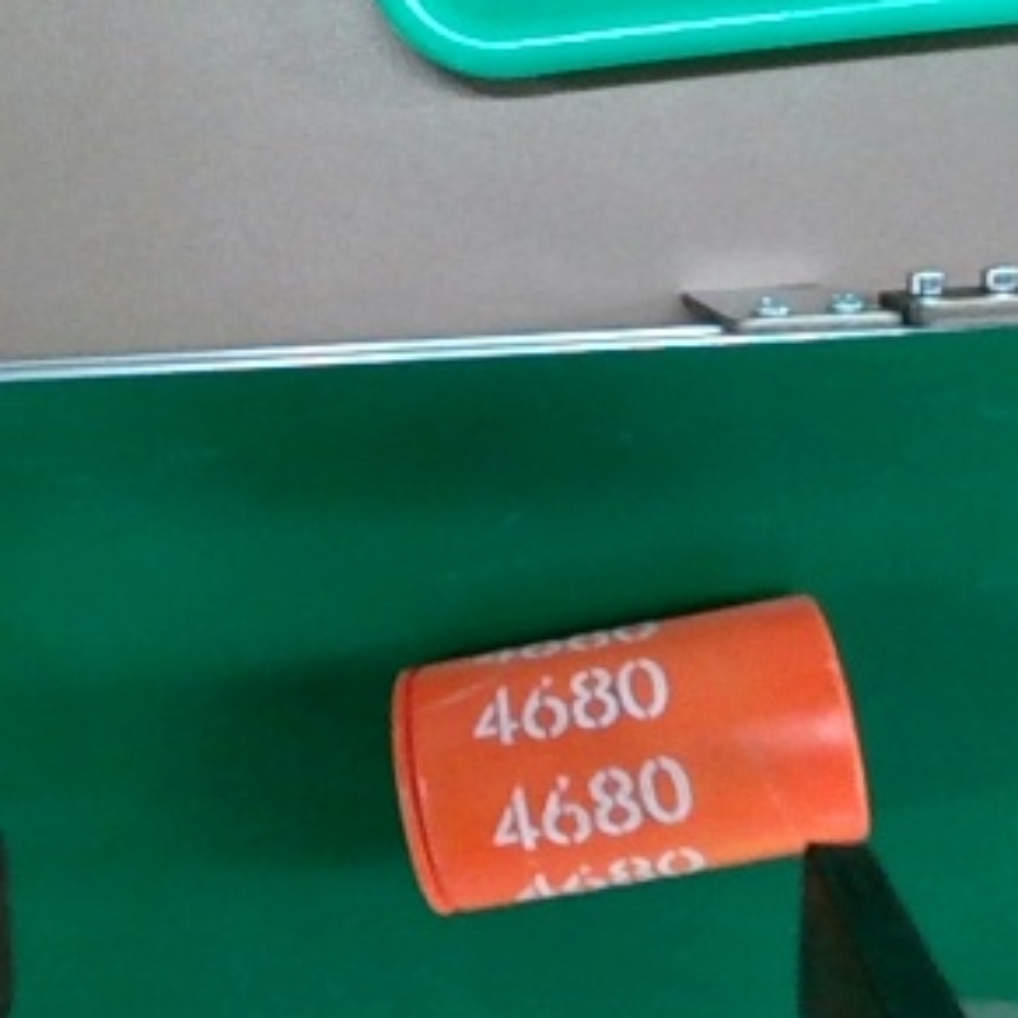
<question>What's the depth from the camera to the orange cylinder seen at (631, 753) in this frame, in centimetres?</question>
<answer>23.8 cm.</answer>
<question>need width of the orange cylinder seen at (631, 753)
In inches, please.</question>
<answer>1.7 in.</answer>
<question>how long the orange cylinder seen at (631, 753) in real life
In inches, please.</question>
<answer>3.2 in.</answer>
